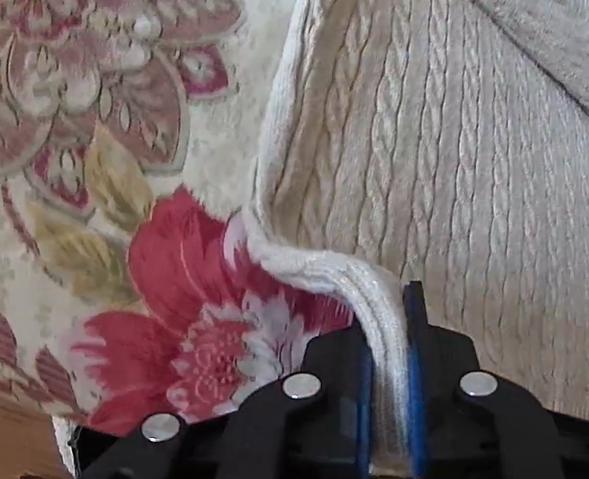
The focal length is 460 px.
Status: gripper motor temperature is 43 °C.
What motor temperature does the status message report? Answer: The reported gripper motor temperature is 43 °C.
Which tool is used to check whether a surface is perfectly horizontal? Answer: A spirit level
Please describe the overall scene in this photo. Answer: A close view shows a black gripper with silver-coloured round fasteners at the bottom, with a fold of beige cable-knit material between its fingers. The material lies over a cream fabric decorated with large red and pink flowers and tan leaves. A small area of brown surface is visible at the lower left.
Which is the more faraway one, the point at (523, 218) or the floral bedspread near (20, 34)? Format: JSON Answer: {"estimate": "point at (523, 218)"}
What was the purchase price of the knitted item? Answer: The photo cannot show that.
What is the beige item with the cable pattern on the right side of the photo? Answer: A piece of knitted fabric
